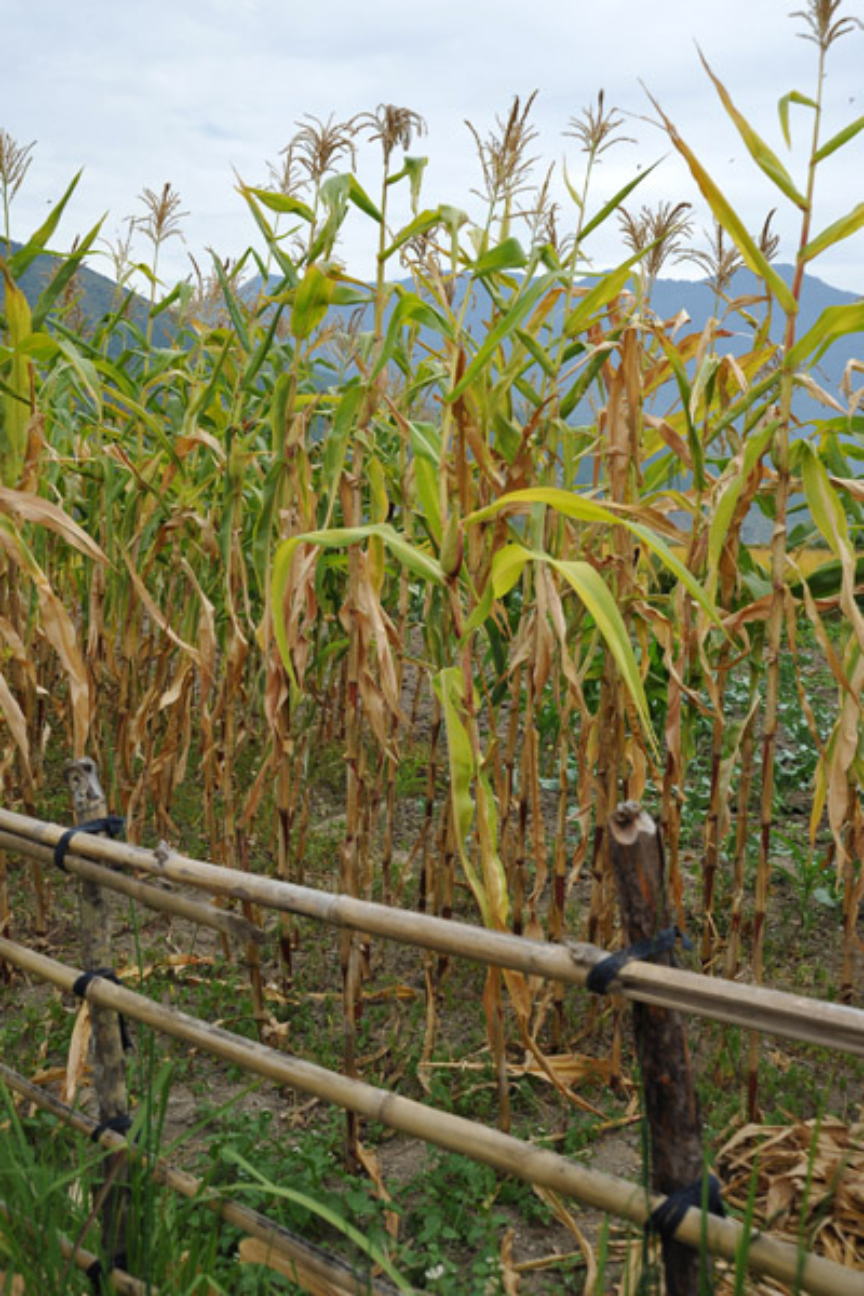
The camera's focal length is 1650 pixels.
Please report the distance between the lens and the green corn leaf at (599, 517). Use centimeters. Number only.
289.6
